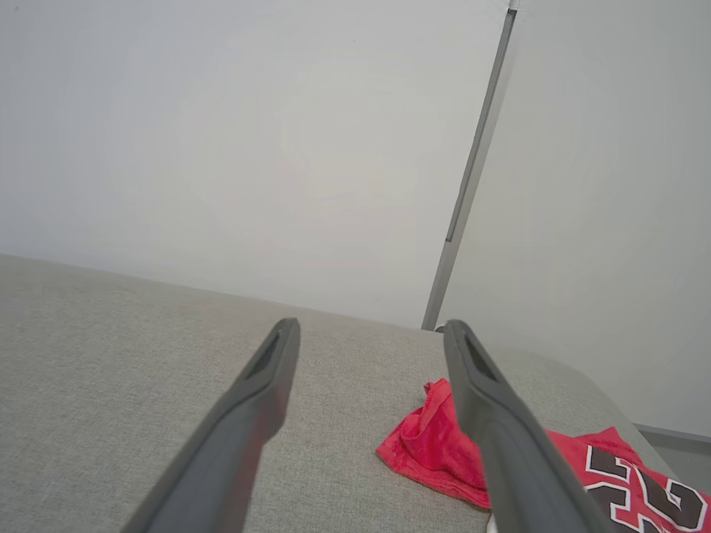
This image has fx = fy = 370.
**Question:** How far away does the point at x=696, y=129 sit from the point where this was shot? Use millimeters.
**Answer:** 556 millimeters

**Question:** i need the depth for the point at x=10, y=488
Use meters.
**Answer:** 0.214 meters

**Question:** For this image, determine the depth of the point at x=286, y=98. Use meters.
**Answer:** 0.581 meters

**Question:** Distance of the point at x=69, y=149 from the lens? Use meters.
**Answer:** 0.624 meters

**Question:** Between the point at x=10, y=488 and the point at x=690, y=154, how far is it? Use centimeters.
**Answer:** 90.1 centimeters

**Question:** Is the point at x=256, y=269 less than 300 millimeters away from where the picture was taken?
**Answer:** no

